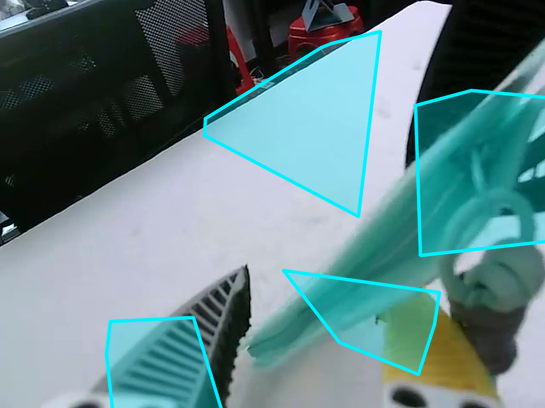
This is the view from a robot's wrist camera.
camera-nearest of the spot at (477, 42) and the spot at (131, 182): The spot at (477, 42)
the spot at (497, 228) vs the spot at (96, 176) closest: The spot at (497, 228)
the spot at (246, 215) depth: 38.6cm
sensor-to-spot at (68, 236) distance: 43.0cm
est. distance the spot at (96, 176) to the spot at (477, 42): 64.4cm
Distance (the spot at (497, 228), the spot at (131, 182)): 39.8cm
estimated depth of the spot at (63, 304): 35.8cm
